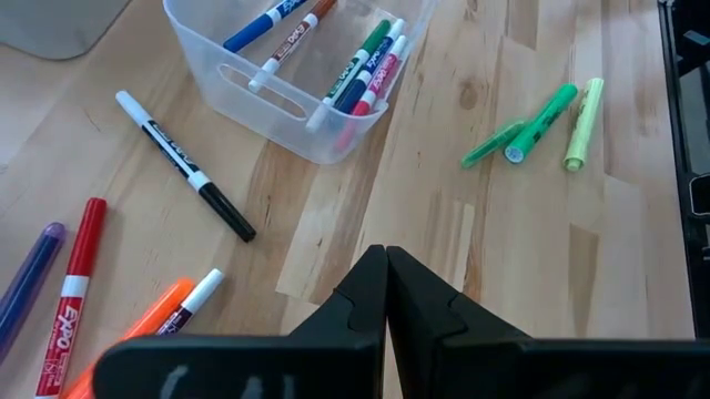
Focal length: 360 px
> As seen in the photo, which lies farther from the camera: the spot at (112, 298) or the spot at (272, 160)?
spot at (272, 160)
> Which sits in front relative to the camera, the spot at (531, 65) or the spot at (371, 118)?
spot at (371, 118)
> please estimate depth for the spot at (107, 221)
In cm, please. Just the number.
22.0
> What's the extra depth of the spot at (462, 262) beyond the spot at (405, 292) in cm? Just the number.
19.7
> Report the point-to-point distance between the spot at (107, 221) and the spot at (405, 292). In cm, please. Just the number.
21.8
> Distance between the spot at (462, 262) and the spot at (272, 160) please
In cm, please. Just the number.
16.3
